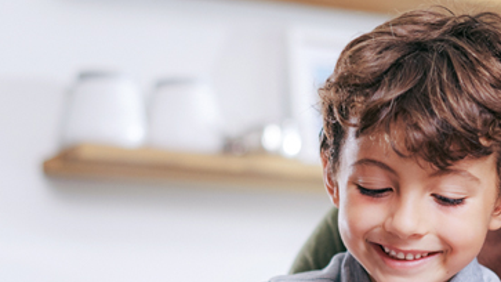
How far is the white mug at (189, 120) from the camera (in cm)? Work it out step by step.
Edges: (146, 115), (222, 115)
Real span ≈ 16.9 cm
Span in pixels = 222 - 146 = 76 px
Focal length ≈ 1100 px
Distance from the camera = focal length × real span / span in pixels = 1100 × 16.9 / 76 = 244.6 cm
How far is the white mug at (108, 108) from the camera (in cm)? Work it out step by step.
Edges: (61, 117), (145, 117)
Real span ≈ 18.4 cm
Span in pixels = 145 - 61 = 84 px
Distance from the camera = focal length × real span / span in pixels = 1100 × 18.4 / 84 = 241.0 cm
